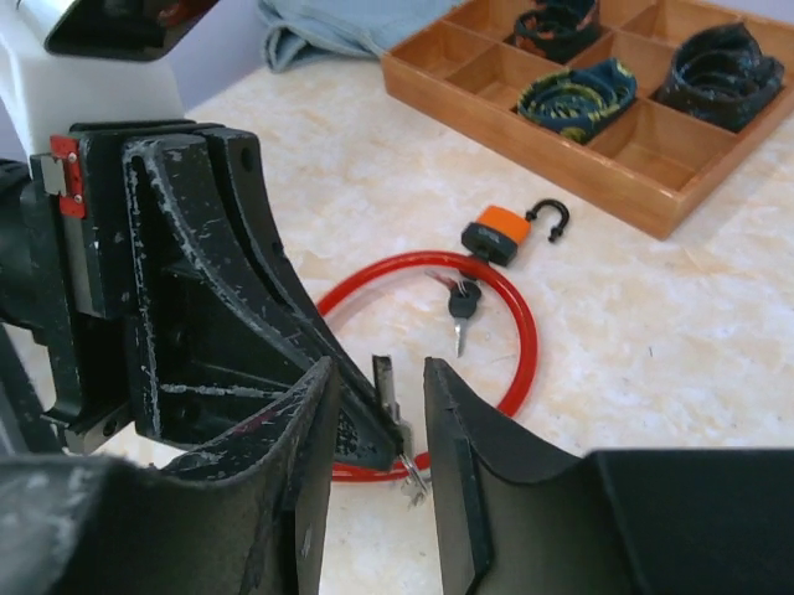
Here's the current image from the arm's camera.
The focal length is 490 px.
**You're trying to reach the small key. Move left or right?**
right

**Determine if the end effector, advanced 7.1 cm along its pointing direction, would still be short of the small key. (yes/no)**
yes

